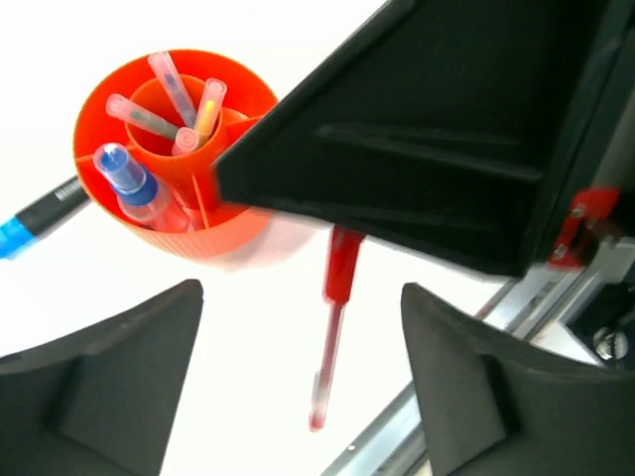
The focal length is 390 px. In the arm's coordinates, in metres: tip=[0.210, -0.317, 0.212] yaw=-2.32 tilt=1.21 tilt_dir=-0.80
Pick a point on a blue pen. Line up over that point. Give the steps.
Blue pen: at (34, 222)
Where the gripper would land: (280, 335)
Error right in the image ≈ -0.211 m
Error up in the image ≈ 0.087 m
Image right, in the arm's axes = (cos(yaw), sin(yaw)) = (cos(-2.32), sin(-2.32)) = (-0.681, -0.732)
Image up, in the arm's axes = (-sin(yaw), cos(yaw)) = (0.732, -0.681)
Move = error right × image right + error up × image up = -0.211 × (-0.681, -0.732) + 0.087 × (0.732, -0.681) = (0.207, 0.095) m
Target = tip + move = (0.210, -0.317) + (0.207, 0.095) = (0.417, -0.222) m
Length of the move = √(0.207² + 0.095²) = 0.228 m
Already lined up (within 0.02 m)? 0.228 ≥ 0.02, so no
